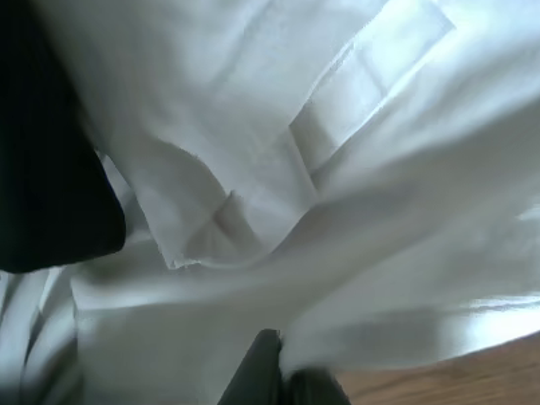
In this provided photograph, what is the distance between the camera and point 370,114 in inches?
4.32

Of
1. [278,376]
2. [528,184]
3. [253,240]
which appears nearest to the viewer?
[278,376]

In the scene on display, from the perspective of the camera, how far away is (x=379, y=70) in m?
0.106

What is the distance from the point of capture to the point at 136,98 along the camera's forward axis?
0.436ft

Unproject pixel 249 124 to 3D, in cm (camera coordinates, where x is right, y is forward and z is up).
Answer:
(-0.6, 12.2, 2.2)

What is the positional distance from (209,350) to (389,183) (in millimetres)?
82

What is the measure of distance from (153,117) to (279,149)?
0.136ft

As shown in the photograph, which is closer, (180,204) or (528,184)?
(528,184)

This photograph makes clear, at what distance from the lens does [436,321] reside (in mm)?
109

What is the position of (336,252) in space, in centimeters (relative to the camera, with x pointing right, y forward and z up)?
(1.9, 12.5, -1.4)

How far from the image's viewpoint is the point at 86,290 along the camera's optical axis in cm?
15.5

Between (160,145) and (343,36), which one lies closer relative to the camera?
(343,36)

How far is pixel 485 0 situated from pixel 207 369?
135mm

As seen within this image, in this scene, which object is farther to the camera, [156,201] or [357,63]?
[156,201]

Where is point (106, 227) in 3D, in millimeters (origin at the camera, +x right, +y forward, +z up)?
(-53, 143, -8)

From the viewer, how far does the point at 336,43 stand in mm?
109

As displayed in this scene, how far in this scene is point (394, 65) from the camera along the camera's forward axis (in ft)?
0.344

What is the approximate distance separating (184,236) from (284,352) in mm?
58

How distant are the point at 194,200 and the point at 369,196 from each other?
0.168 ft

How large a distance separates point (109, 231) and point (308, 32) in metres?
0.088

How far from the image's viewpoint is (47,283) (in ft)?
0.546

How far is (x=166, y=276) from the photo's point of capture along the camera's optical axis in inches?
5.77

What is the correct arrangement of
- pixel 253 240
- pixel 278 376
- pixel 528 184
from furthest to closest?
pixel 253 240 → pixel 528 184 → pixel 278 376
